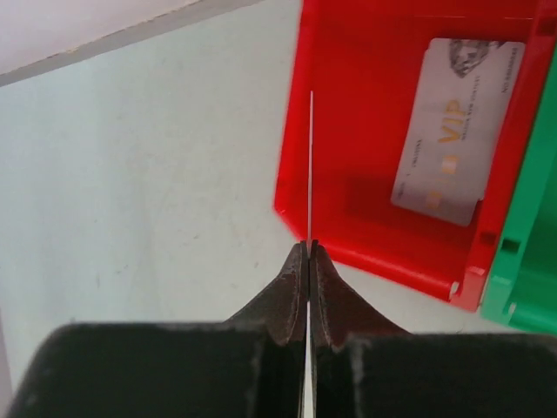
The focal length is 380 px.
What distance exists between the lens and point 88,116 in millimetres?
464

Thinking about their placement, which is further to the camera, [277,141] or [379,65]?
[277,141]

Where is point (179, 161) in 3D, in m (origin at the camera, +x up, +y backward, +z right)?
(0.047, -0.384, -0.097)

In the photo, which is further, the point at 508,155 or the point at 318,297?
the point at 508,155

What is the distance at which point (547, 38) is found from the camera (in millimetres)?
137

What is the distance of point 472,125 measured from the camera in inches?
8.73

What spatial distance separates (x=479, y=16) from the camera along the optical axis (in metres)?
0.21

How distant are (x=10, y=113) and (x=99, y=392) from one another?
673 millimetres

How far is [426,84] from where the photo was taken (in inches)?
9.23

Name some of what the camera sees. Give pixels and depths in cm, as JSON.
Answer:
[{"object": "silvery-grey card", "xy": [457, 131], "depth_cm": 22.7}, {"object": "red bin", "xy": [359, 131], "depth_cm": 25.7}]

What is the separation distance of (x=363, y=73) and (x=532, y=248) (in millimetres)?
149

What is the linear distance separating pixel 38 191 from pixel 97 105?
7.55 inches

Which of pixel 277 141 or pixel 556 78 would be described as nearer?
pixel 556 78

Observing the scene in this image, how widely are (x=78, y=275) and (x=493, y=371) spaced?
57.9 cm

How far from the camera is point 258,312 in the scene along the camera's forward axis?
8.3cm

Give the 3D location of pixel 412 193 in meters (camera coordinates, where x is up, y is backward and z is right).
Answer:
(0.010, -0.247, 0.091)

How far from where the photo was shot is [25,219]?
59.4 centimetres

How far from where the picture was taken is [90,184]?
0.48m
